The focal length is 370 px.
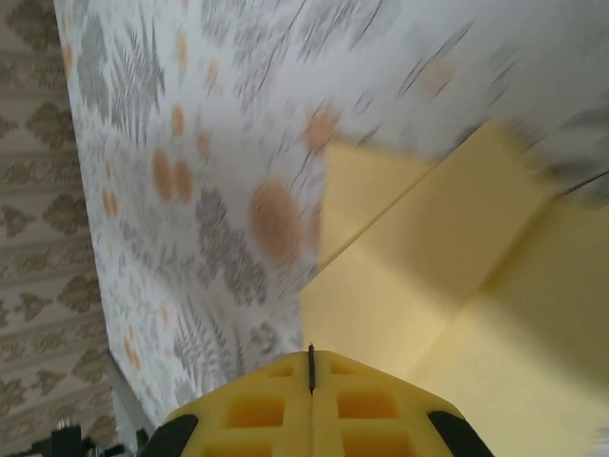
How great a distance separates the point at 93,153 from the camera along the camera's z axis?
0.462 meters

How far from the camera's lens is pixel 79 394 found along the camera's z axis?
67.3 cm

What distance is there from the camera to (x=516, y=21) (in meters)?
0.084

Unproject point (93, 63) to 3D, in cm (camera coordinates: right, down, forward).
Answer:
(-22.4, -17.3, 38.5)

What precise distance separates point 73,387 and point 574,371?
795 millimetres

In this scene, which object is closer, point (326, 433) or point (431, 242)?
point (326, 433)

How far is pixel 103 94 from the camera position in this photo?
37.6cm

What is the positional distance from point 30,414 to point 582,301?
0.820 metres

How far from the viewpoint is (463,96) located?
96mm

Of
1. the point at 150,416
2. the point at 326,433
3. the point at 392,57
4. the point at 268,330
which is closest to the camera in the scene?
the point at 326,433

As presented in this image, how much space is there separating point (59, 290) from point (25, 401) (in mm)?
192

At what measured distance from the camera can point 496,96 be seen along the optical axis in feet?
0.295

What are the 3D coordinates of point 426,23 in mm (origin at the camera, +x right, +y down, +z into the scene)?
(33, -56, 100)

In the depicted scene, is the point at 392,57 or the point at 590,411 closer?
the point at 590,411

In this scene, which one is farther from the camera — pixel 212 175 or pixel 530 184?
pixel 212 175

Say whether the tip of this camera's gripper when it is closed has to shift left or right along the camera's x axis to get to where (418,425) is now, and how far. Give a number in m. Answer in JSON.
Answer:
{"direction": "right", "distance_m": 0.016}

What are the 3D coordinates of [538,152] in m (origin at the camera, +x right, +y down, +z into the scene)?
(0.053, -0.017, 0.085)

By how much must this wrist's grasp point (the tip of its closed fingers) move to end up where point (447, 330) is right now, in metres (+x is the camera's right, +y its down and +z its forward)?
(0.041, -0.005, 0.018)

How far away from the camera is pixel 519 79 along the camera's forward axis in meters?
0.086

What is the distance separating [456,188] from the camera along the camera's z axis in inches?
4.02

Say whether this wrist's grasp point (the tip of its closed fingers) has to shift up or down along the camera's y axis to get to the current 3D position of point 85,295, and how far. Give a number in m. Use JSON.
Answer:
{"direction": "down", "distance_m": 0.083}

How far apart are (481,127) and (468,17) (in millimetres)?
27

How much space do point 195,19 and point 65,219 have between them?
1.782 ft

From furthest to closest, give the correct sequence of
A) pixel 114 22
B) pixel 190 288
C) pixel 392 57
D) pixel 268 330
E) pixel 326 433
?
pixel 114 22
pixel 190 288
pixel 268 330
pixel 392 57
pixel 326 433

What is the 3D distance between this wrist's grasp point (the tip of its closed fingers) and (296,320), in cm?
8.1

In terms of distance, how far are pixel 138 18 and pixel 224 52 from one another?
0.131 m

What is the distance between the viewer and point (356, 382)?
0.073m
